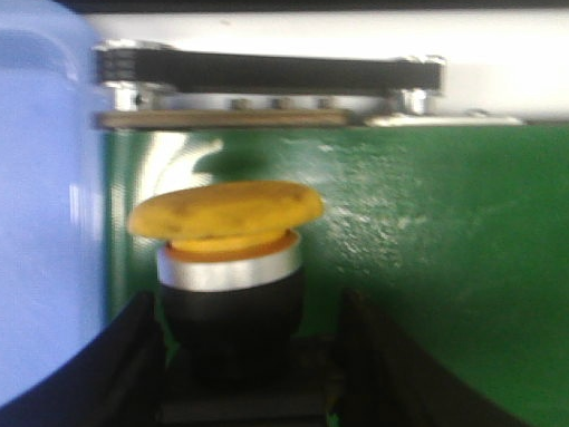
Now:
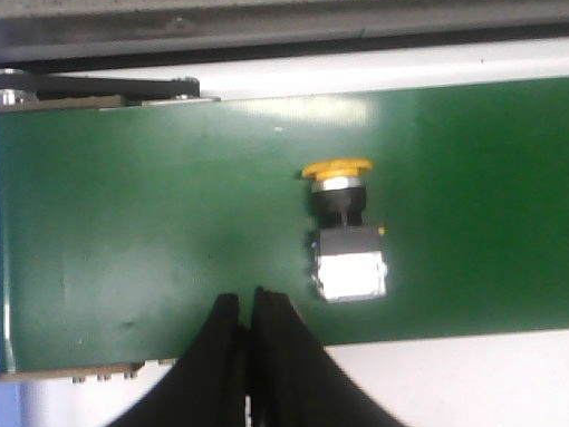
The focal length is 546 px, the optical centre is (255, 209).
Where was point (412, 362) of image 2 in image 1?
out of view
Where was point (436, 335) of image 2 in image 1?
out of view
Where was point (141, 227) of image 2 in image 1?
hidden
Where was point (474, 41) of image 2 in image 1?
out of view
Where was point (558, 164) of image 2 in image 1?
out of view
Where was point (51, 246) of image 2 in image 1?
hidden
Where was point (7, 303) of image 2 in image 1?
out of view
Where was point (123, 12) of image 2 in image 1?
out of view
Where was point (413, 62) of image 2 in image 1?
out of view
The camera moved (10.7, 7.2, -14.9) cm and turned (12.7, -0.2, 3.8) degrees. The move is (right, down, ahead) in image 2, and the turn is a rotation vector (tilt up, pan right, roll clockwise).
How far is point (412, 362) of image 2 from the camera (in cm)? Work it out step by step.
In image 1: out of view, so can't triangulate
Depth: about 37.2 cm
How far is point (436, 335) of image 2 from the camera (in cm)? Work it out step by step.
In image 1: out of view, so can't triangulate
Depth: about 30.7 cm
